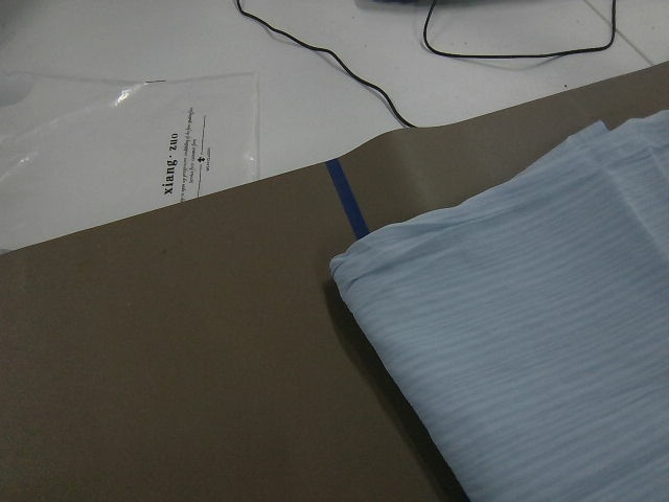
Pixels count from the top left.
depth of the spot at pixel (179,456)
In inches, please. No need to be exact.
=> I'd estimate 11 in.
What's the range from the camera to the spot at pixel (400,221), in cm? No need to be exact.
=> Estimated at 34 cm.
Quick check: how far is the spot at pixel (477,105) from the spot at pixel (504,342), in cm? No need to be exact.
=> My estimate is 34 cm.
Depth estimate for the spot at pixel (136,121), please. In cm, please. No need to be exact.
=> 55 cm, roughly.
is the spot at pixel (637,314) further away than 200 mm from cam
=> yep
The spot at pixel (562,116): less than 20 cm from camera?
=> nope
